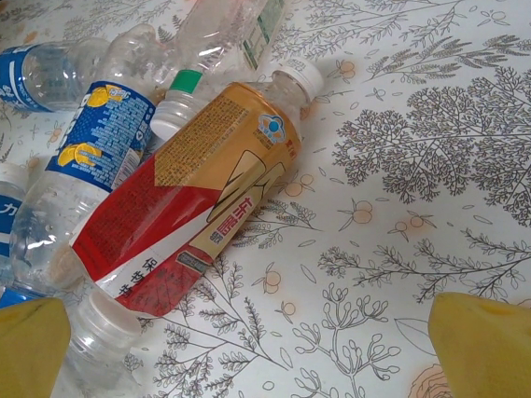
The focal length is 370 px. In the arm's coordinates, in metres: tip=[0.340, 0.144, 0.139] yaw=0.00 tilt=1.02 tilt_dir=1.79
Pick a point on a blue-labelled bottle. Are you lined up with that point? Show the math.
Blue-labelled bottle: at (43, 76)
Where the gripper would land if lowered vertically: (326, 352)
Error right in the image ~ -0.220 m
Error up in the image ~ 0.235 m
Image right, in the arm's axes = (cos(yaw), sin(yaw)) = (cos(0.00), sin(0.00)) = (1.000, 0.000)
Image up, in the arm's axes = (-sin(yaw), cos(yaw)) = (0.000, 1.000)
Move = error right * image right + error up * image up = -0.220 * (1.000, 0.000) + 0.235 * (0.000, 1.000) = (-0.220, 0.235) m
New position = tip + move = (0.340, 0.144) + (-0.220, 0.235) = (0.120, 0.379) m
Distance to move = sqrt((-0.220)**2 + 0.235**2) = 0.322 m
Lined up (within 0.02 m)? 0.322 >= 0.02, so no
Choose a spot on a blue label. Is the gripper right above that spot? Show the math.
Blue label: at (107, 134)
Where the gripper would land if lowered vertically: (326, 352)
Error right in the image ~ -0.125 m
Error up in the image ~ 0.139 m
Image right, in the arm's axes = (cos(yaw), sin(yaw)) = (cos(0.00), sin(0.00)) = (1.000, 0.000)
Image up, in the arm's axes = (-sin(yaw), cos(yaw)) = (0.000, 1.000)
Move = error right * image right + error up * image up = -0.125 * (1.000, 0.000) + 0.139 * (0.000, 1.000) = (-0.125, 0.139) m
New position = tip + move = (0.340, 0.144) + (-0.125, 0.139) = (0.215, 0.283) m
Distance to move = sqrt((-0.125)**2 + 0.139**2) = 0.187 m
Lined up (within 0.02 m)? 0.187 >= 0.02, so no
